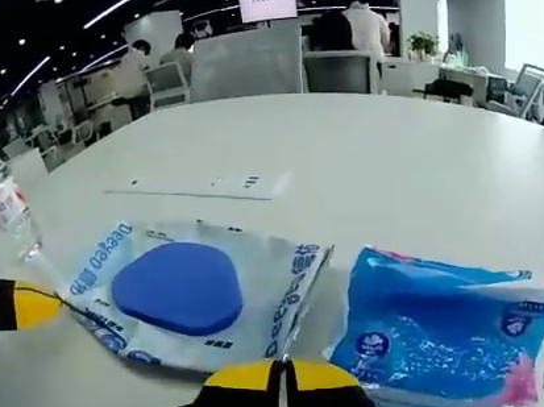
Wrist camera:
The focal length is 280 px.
Prompt: Order the spot at pixel column 236, row 323 and the spot at pixel column 389, row 86 by distance to the camera: which is closest?
Response: spot at pixel column 236, row 323

Prompt: Could you estimate how far the spot at pixel column 481, row 90 is from the camera, in inches? Digits only.
Response: 77.0

Prompt: How far away from the viewer does the spot at pixel column 448, row 369 sit, in inches? Digits only.
Response: 4.0

Prompt: I want to know how far the spot at pixel column 163, row 12 is from the spot at pixel column 138, row 224. Answer in inches. Digits only.
Response: 239.0

Prompt: What distance is the spot at pixel column 163, row 12 from the camera at, in inches? Digits only.
Response: 171.7

